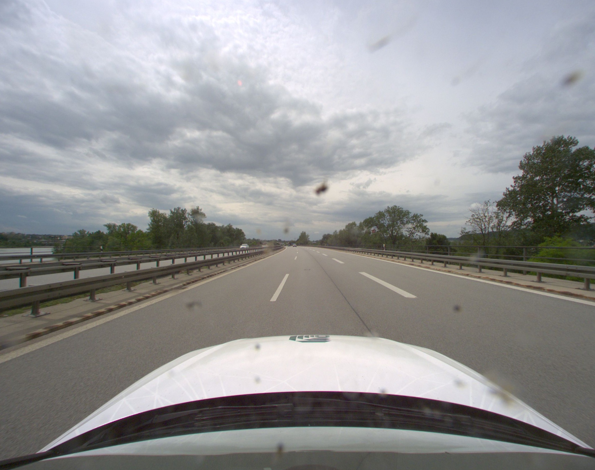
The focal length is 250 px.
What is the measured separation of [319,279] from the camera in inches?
399

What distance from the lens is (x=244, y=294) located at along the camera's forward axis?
7492 millimetres

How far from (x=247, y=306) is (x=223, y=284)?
4.07 metres

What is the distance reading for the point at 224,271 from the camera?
14.2 meters

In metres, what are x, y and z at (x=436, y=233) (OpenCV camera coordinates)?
(34.33, -0.37, 59.40)

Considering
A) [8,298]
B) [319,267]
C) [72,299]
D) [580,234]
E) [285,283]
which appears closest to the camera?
[8,298]

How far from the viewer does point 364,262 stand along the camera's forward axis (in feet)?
57.9

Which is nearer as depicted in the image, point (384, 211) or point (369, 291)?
point (369, 291)

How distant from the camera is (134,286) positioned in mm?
8309

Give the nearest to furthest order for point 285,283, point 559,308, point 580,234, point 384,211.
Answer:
1. point 559,308
2. point 285,283
3. point 580,234
4. point 384,211

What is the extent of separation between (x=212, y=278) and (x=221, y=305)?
18.0 ft

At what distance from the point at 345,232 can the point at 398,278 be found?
67252mm

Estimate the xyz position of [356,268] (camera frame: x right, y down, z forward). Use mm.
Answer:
(3316, 1897, 13723)

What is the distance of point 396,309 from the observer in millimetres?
5302

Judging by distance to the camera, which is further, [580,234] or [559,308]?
[580,234]

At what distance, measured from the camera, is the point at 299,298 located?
6637mm

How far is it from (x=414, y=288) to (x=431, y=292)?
718 millimetres

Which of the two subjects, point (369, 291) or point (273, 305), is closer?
point (273, 305)

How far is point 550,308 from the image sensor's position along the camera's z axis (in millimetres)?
4856

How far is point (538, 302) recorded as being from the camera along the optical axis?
17.6ft

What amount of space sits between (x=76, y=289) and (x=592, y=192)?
60.0 meters

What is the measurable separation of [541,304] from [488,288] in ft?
6.12

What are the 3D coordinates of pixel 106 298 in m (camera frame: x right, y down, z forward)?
(-5.06, 1.68, 6.71)
